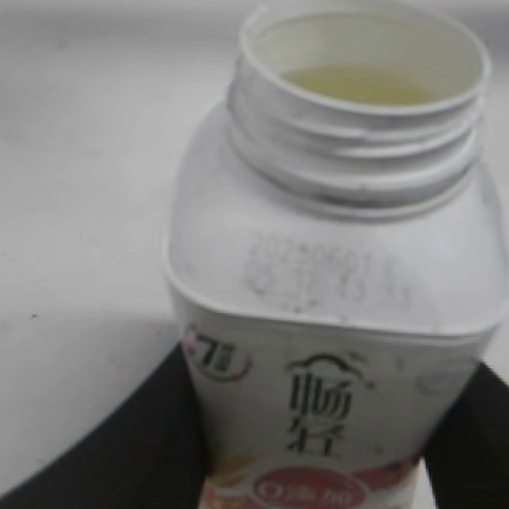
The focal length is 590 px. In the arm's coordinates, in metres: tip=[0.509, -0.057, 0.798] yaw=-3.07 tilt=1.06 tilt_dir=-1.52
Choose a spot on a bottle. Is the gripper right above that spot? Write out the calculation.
Bottle: at (342, 291)
Spot straight below the gripper: (307, 450)
Offset right in the picture ≈ -0.001 m
Offset up in the picture ≈ -0.008 m (measured parallel to the ground, though from here the point appears above the landing spot)
Picture right, in the arm's axes = (cos(yaw), sin(yaw)) = (cos(-3.07), sin(-3.07)) = (-0.997, -0.072)
Picture up, in the arm's axes = (-sin(yaw), cos(yaw)) = (0.072, -0.997)
Move = offset right × picture right + offset up × picture up = -0.001 × (-0.997, -0.072) + (-0.008) × (0.072, -0.997) = (0.000, 0.008) m
Goal = tip + move = (0.509, -0.057) + (0.000, 0.008) = (0.509, -0.049) m
Distance to move = √(0.000² + 0.008²) = 0.008 m
Lined up (within 0.02 m)? 0.008 < 0.02, so yes
